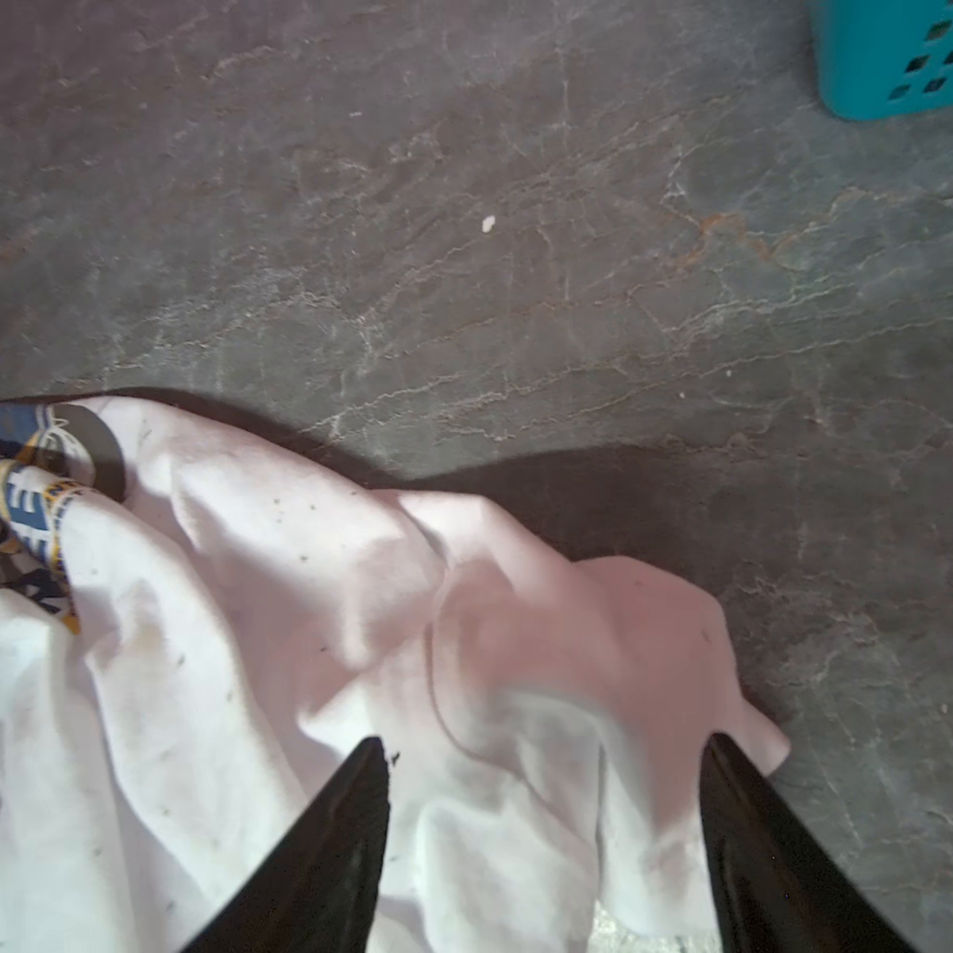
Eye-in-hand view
the white cloth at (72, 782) lateral side relative to the gripper: left
lateral and vertical end effector move to the teal basket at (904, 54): 11.6 cm right, 11.9 cm up
Up/down to aim the jaws at the white cloth (camera frame): down
TCP to the white cloth along tool axis: 4.9 cm
tool tip to the teal basket along axis: 13.8 cm
